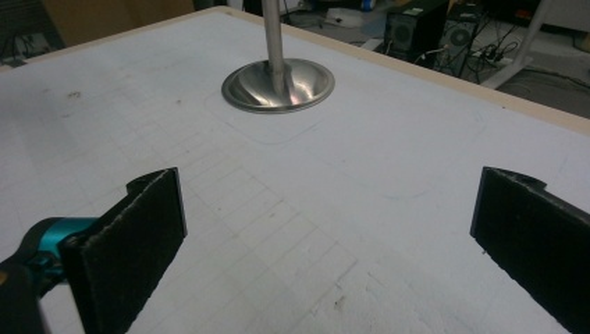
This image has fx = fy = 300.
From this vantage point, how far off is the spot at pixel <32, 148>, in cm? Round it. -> Around 32 centimeters.
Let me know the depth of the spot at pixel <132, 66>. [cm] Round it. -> That's 47 centimeters.
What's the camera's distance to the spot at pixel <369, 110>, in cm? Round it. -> The camera is 34 centimeters from the spot at pixel <369, 110>.
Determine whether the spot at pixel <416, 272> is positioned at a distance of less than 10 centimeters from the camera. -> Nope
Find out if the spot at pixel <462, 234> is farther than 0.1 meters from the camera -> Yep
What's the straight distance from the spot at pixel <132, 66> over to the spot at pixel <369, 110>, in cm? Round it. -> The distance is about 37 centimeters.
